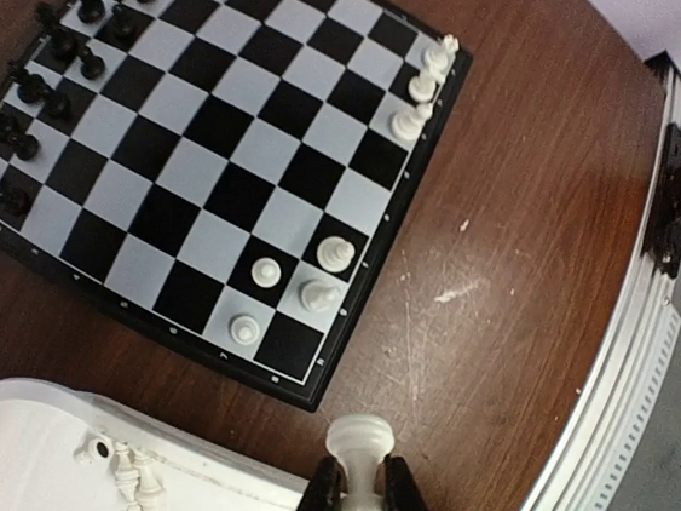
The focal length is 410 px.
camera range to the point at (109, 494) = 7.8 inches
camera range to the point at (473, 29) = 12.0 inches
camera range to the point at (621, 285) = 12.8 inches
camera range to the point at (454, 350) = 10.7 inches
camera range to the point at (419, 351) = 10.4 inches
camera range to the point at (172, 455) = 5.7 inches
